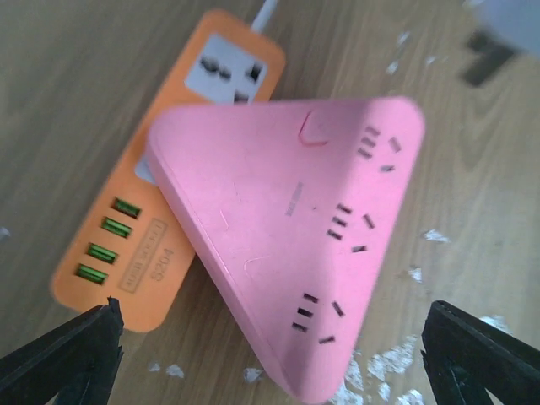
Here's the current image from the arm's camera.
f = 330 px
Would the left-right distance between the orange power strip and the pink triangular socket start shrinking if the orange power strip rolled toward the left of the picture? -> no
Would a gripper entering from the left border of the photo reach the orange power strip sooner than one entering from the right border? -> yes
